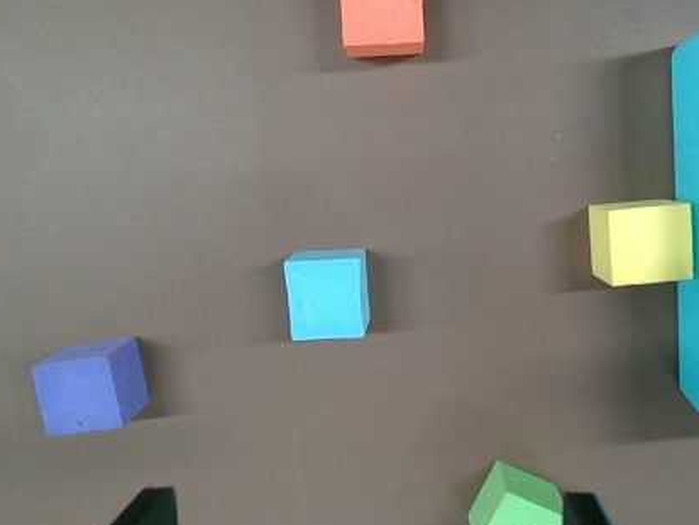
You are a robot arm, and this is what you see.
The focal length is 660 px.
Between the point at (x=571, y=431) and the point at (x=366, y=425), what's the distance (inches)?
7.3 inches
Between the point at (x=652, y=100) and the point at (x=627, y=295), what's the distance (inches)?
6.5 inches
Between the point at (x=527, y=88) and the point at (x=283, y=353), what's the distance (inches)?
12.1 inches
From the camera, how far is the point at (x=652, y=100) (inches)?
20.5 inches
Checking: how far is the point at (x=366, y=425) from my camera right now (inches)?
23.2 inches
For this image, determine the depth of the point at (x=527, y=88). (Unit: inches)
20.9 inches
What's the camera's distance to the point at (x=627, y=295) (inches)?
21.6 inches
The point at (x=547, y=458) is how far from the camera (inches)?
22.7 inches
